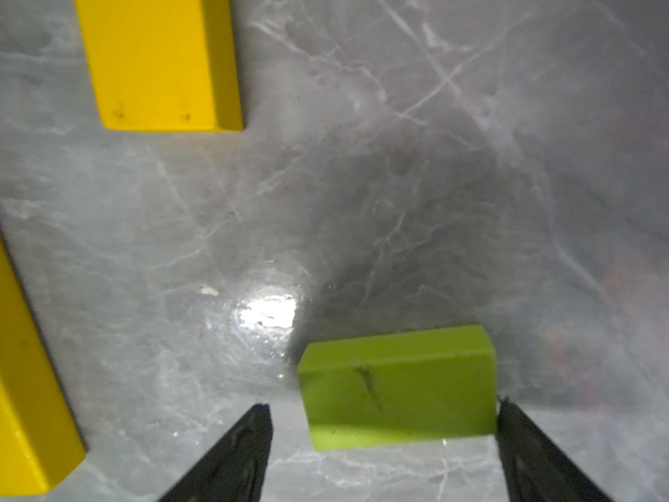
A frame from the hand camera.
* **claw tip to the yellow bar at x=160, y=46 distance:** 4.4 inches
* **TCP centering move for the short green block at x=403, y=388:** right 0.3 inches, up 0.6 inches
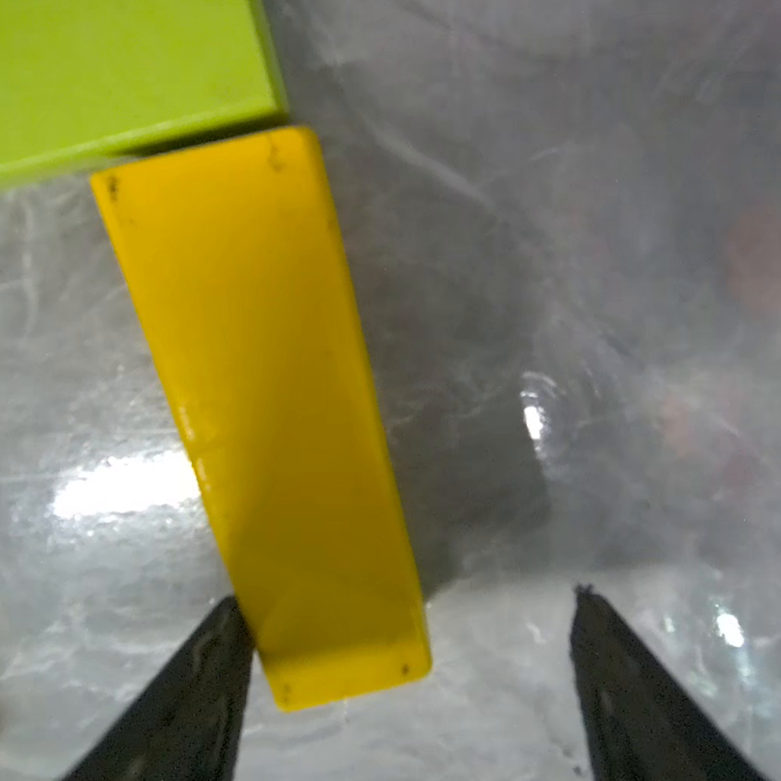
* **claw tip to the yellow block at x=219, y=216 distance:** 2.9 inches
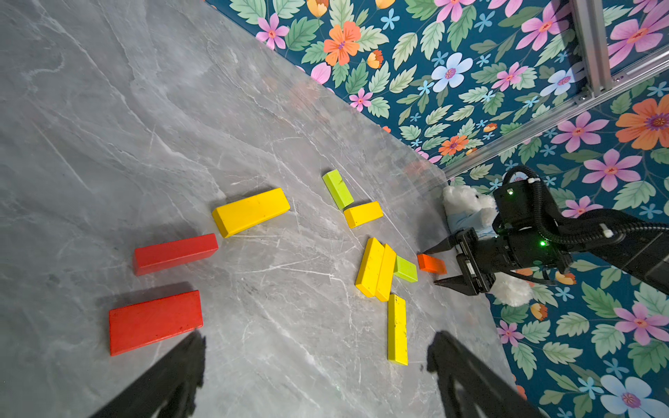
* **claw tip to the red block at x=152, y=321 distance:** 6.4 inches
